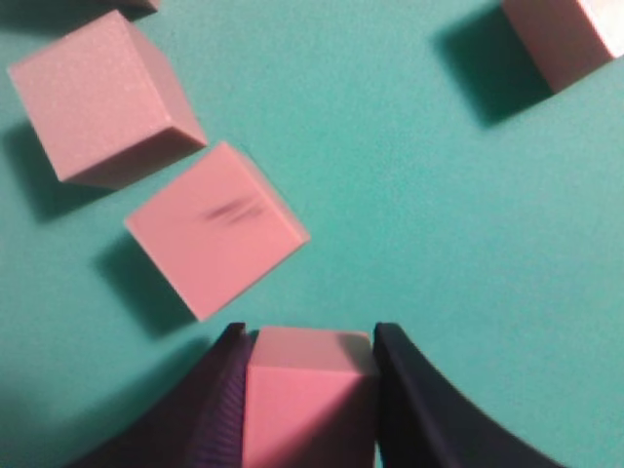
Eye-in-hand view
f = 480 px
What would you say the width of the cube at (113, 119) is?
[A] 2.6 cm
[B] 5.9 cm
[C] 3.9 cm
C

